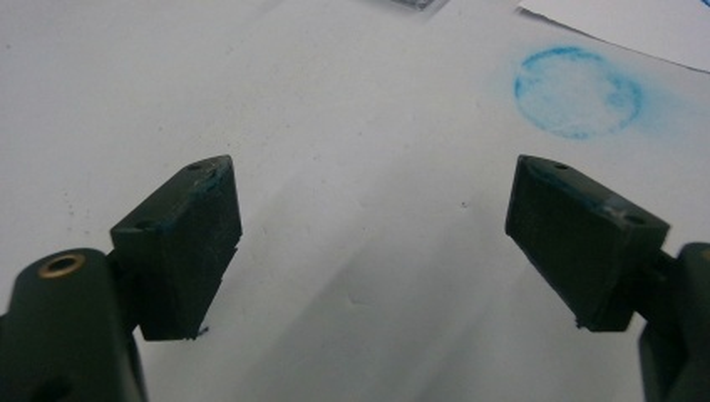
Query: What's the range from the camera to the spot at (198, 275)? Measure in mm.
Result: Approximately 80 mm
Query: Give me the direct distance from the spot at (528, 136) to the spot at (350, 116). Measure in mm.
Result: Approximately 73 mm
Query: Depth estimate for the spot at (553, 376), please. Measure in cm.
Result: Approximately 10.1 cm
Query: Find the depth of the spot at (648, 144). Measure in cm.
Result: Approximately 12.9 cm
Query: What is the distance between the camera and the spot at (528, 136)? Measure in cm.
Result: Approximately 14.0 cm
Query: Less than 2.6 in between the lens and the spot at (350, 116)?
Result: No
